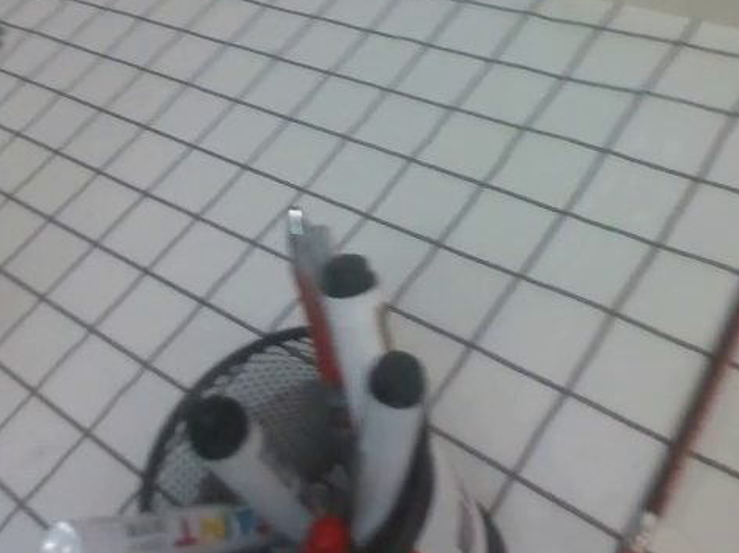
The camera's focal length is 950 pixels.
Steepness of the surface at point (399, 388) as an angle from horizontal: 36 deg
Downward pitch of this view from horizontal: 46 deg
